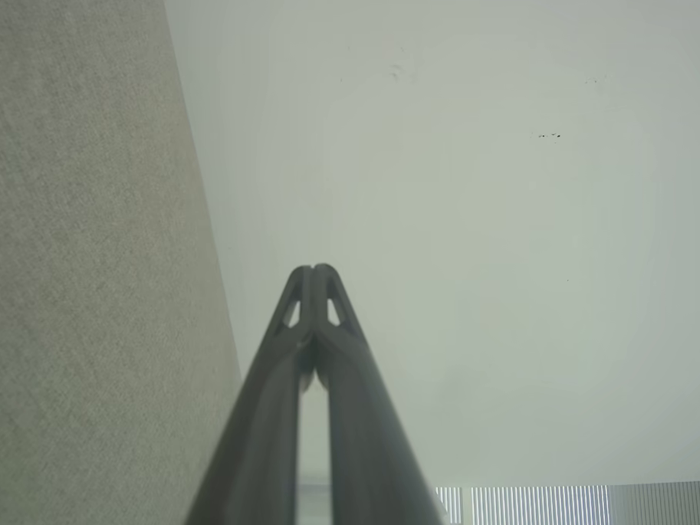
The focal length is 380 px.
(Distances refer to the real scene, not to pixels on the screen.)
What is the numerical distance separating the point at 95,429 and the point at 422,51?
1.853 ft

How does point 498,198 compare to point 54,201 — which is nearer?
point 54,201

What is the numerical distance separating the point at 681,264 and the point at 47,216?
1.007m

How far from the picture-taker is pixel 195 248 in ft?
1.176

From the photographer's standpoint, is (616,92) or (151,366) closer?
(151,366)

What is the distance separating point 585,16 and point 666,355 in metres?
0.777

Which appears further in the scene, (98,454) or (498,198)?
(498,198)

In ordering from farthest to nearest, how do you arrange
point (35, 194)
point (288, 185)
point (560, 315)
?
point (560, 315)
point (288, 185)
point (35, 194)

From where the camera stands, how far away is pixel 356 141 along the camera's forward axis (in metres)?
0.589

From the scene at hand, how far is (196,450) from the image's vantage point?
0.359 meters

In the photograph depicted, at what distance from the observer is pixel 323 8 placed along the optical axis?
483 millimetres

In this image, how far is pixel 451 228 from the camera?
693 mm

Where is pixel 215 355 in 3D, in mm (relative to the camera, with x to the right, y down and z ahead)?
(-151, 104, 415)

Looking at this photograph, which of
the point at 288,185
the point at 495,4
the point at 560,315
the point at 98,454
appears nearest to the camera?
the point at 98,454

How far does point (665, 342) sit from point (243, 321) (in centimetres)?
95.6

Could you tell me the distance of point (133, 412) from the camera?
246 millimetres

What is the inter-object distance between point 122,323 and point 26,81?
0.145 m

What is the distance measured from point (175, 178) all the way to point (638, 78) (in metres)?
0.664

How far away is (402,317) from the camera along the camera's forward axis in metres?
0.812

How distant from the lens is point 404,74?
0.538 meters

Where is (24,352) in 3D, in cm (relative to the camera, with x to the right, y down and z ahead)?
(-14.6, 4.1, 15.7)

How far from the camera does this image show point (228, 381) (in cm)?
45.2

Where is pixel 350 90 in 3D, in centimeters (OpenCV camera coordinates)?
(-0.1, -25.5, 54.6)
